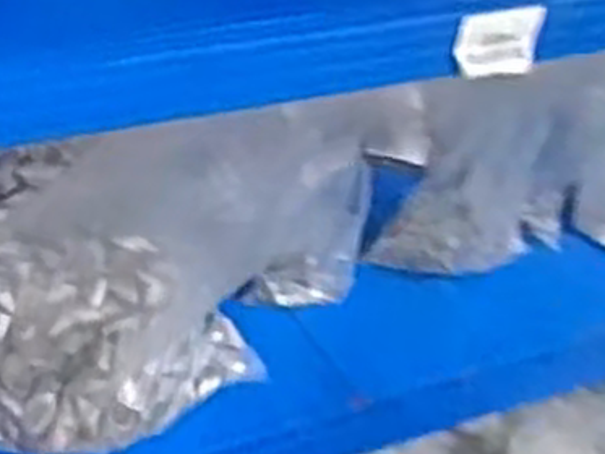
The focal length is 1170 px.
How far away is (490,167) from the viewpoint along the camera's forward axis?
144.8cm

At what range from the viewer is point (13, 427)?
3.308 ft

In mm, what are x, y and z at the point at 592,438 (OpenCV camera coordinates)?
(379, 281, 1736)

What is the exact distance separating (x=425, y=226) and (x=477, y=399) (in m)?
0.213

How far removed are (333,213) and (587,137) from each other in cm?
40.7

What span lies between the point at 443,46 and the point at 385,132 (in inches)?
23.95

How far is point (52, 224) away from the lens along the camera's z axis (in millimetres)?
1103

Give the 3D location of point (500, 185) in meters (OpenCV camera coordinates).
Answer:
(0.223, -0.051, 1.440)

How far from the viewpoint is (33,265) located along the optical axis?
1096mm

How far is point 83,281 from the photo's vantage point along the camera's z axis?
1090 mm

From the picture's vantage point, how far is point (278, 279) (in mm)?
1332

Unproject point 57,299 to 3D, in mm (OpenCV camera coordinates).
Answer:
(-223, 68, 1063)

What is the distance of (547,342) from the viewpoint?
1534 millimetres

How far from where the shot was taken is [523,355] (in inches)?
59.16

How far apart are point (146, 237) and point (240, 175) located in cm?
10.8

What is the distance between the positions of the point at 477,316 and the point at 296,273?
0.247m

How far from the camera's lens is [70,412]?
995mm
